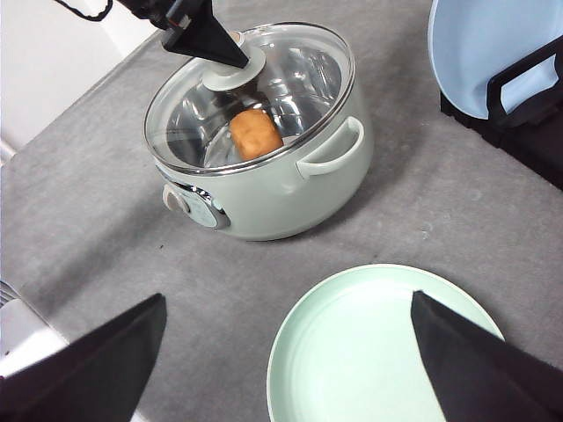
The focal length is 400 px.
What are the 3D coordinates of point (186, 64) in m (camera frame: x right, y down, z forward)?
(-0.126, -0.179, 0.492)

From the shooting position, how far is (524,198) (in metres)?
0.409

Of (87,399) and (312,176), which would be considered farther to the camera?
(312,176)

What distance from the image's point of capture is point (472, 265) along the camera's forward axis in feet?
1.259

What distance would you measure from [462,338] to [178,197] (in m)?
0.368

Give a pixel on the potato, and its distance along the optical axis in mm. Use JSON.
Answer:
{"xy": [256, 132], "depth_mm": 453}

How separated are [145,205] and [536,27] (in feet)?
1.763

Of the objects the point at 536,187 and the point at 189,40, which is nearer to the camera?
the point at 189,40

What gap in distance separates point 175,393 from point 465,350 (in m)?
0.373

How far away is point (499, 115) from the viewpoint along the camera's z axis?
440 millimetres

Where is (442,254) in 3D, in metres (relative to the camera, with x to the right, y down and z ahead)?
(0.153, 0.045, 0.399)

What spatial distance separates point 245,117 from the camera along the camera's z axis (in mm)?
472

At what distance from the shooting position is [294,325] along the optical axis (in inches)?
14.86

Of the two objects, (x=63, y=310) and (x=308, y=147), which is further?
(x=63, y=310)

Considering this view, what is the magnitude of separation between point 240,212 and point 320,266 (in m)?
0.107

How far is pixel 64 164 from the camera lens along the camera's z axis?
0.705 m

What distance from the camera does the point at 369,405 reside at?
335 millimetres

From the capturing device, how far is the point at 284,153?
14.03 inches
